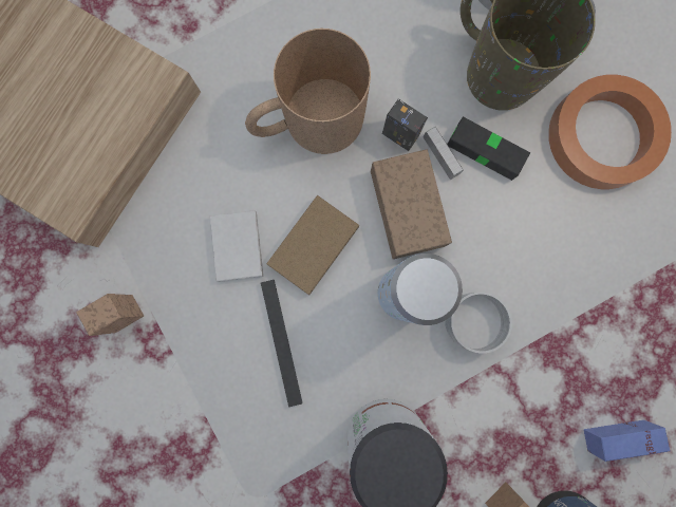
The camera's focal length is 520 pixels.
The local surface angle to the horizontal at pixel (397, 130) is 90°.
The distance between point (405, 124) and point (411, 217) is 8.5cm.
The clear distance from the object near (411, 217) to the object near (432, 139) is 1.3cm.
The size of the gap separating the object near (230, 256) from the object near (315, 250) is 0.6cm.
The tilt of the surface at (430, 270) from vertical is 90°.
